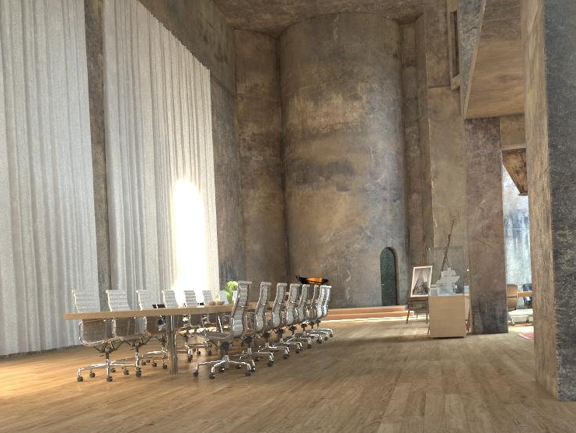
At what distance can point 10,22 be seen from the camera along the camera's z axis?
12783mm

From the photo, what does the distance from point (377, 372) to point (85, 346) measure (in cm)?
897

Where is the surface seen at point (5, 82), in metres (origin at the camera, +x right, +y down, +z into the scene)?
(-4.95, -2.30, 12.41)

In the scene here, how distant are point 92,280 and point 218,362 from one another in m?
8.06

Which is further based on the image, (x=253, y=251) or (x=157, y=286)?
(x=253, y=251)

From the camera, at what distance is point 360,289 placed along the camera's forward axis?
26081mm

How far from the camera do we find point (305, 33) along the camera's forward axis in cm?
2777

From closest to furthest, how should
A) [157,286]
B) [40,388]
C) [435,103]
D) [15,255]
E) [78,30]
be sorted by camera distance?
[40,388], [15,255], [78,30], [157,286], [435,103]

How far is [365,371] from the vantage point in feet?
23.3

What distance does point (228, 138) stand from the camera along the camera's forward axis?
26.5 m

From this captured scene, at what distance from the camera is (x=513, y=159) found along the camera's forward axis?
68.9ft

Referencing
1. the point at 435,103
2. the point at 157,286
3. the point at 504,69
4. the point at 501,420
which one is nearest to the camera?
the point at 501,420

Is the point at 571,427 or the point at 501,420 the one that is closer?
the point at 571,427

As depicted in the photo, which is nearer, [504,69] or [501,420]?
[501,420]

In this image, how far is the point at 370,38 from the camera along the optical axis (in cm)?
2740

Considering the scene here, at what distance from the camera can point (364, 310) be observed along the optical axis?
77.9ft

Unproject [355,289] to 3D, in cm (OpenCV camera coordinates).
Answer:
(260, 278, 2608)

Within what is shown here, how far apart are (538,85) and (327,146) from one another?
2173 cm

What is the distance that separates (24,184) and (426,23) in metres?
12.4

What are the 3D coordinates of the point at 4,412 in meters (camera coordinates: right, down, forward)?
(-2.30, 1.57, 5.36)

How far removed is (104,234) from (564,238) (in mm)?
12589

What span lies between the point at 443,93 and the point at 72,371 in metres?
14.2

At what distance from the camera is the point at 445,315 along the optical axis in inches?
449
